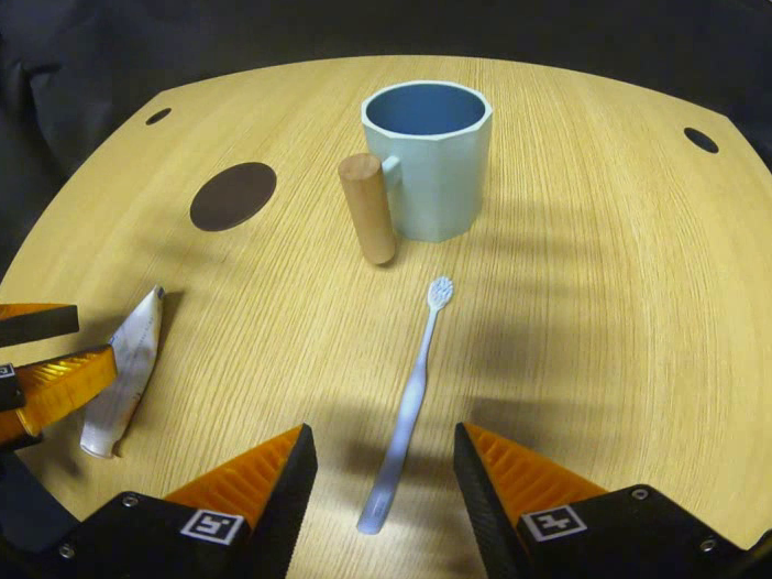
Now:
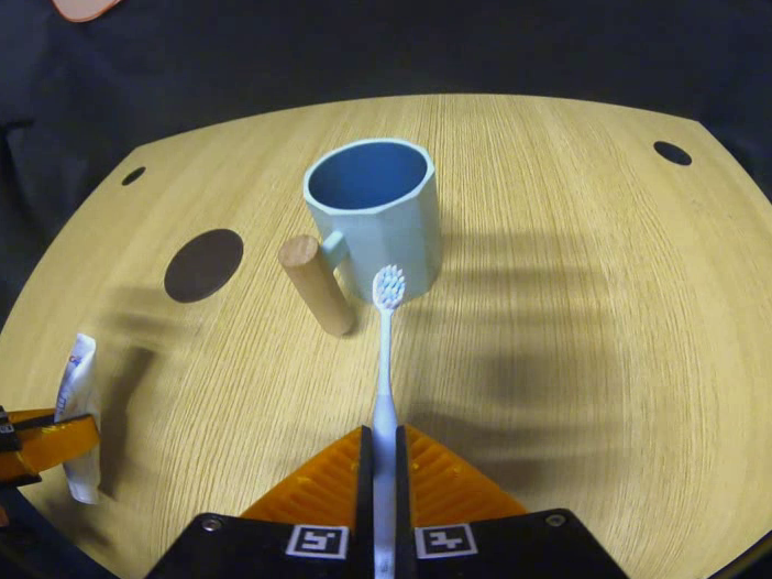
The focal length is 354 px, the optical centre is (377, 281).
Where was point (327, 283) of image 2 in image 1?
[380, 203]
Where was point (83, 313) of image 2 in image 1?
[99, 243]
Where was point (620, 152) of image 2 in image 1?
[652, 131]
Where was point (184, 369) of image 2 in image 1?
[206, 298]
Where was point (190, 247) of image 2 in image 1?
[219, 178]
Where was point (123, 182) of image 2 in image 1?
[147, 122]
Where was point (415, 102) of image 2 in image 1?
[453, 63]
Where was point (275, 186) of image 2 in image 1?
[311, 126]
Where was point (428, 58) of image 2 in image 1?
[472, 23]
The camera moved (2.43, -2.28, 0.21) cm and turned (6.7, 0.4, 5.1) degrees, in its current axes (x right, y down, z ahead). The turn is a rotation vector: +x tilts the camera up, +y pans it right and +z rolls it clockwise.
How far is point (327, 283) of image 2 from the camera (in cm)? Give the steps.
Same point in image 1: (380, 203)
Lens distortion: too large to triangulate
Estimated depth ≈ 18.5 cm
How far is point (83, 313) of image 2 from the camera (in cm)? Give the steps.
Same point in image 1: (99, 243)
Lens distortion: too large to triangulate
Estimated depth ≈ 31.9 cm
